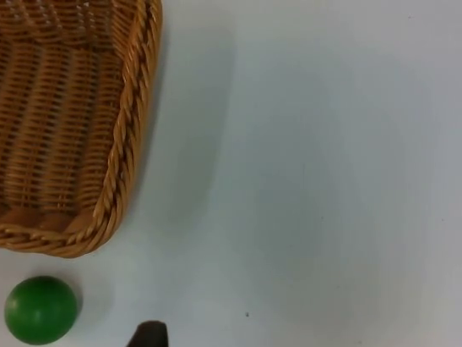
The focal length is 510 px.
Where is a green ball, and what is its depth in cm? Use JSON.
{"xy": [40, 311], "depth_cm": 31.9}
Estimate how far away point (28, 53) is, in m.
0.386
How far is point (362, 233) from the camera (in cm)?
35.4
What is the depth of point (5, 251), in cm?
36.5
